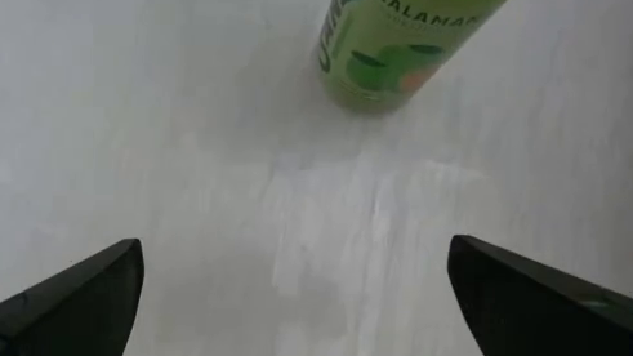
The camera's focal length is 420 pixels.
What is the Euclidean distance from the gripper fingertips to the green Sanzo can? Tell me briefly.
Straight-line range from the fingertips to the green Sanzo can: 11.0 cm.
